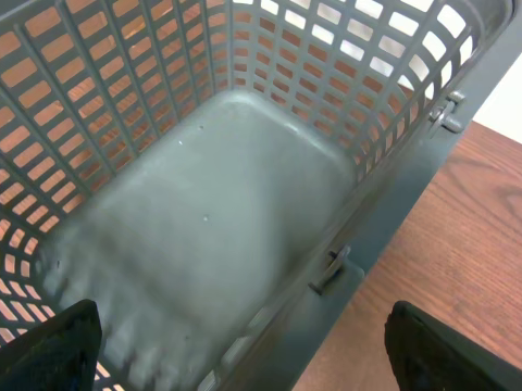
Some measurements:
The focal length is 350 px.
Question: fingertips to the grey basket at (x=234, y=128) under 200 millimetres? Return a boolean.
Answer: False

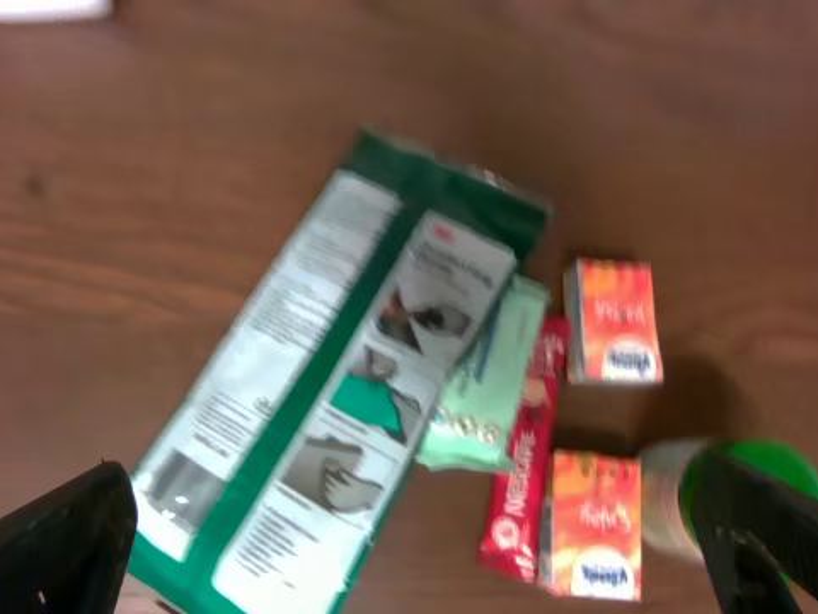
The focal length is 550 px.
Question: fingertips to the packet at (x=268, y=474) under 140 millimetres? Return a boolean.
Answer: False

